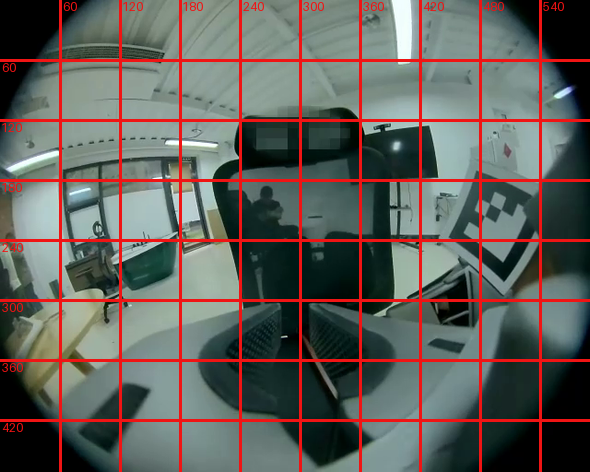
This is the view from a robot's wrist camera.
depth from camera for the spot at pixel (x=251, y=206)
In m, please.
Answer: 0.45
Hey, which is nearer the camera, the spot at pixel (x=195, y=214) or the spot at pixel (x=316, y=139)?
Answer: spot at pixel (x=316, y=139)
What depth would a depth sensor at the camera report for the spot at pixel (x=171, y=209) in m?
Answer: 4.00
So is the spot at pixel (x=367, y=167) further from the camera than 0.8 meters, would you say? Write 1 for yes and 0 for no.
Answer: 0
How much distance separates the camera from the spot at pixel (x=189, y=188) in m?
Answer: 4.45
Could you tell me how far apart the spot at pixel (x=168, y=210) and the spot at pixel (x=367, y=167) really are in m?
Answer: 5.78
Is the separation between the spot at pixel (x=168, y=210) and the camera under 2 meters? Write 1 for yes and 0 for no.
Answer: 0
